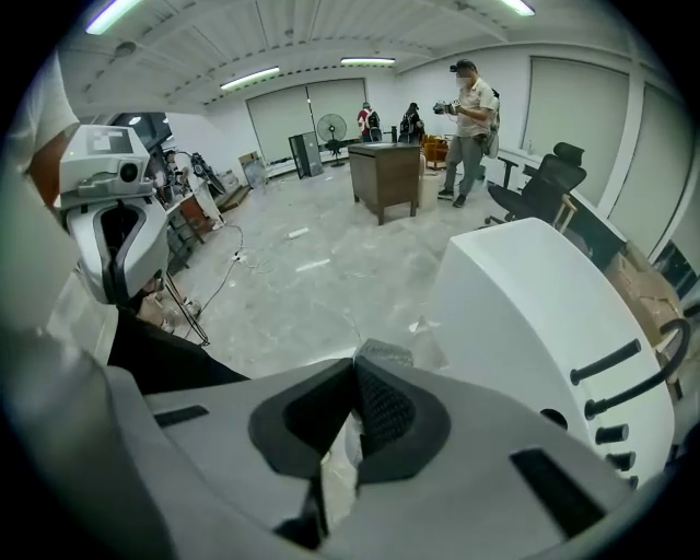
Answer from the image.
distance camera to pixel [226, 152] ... 10.8 ft
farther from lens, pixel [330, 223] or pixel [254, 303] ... pixel [330, 223]
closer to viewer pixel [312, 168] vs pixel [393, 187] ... pixel [393, 187]
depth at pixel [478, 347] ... 1.7 ft
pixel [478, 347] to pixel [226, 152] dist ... 20.4 ft
